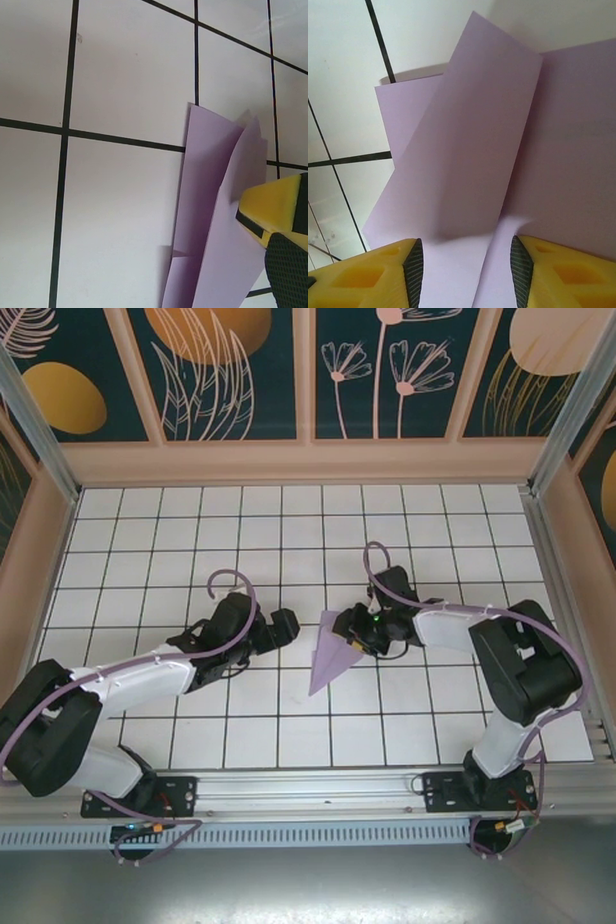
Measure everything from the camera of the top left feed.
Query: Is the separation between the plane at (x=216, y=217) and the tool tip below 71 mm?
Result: No
